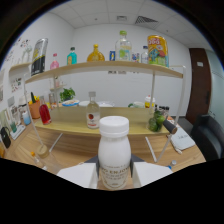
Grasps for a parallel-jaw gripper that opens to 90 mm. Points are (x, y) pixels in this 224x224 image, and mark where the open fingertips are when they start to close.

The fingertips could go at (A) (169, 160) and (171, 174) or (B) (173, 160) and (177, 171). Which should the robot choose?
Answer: A

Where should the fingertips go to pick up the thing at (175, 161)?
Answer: [[168, 161], [170, 173]]

